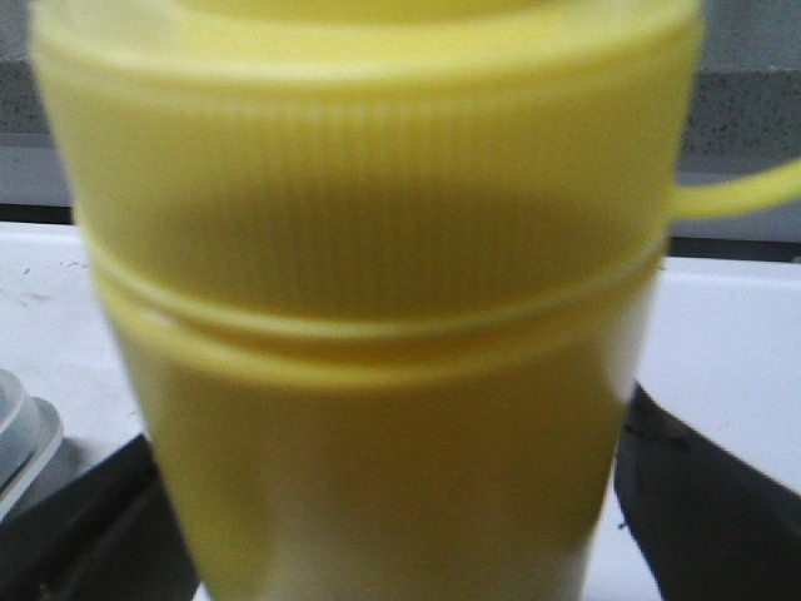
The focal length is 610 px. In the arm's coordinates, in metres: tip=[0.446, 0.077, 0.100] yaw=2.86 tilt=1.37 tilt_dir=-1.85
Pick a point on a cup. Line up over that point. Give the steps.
Cup: at (373, 224)
Where the gripper would land: (412, 455)
Offset right in the picture ≈ -0.005 m
Offset up in the picture ≈ 0.030 m
Picture right, in the arm's axes = (cos(yaw), sin(yaw)) = (cos(2.86), sin(2.86)) = (-0.961, 0.278)
Picture up, in the arm's axes = (-sin(yaw), cos(yaw)) = (-0.278, -0.961)
Move = offset right · picture right + offset up · picture up = -0.005 · (-0.961, 0.278) + 0.030 · (-0.278, -0.961) = (-0.004, -0.030) m
New position = tip + move = (0.446, 0.077) + (-0.004, -0.030) = (0.442, 0.047) m
Length of the move = √((-0.004)² + (-0.030)²) = 0.030 m
Lined up before the move (within 0.02 m)? 0.030 ≥ 0.02, so no
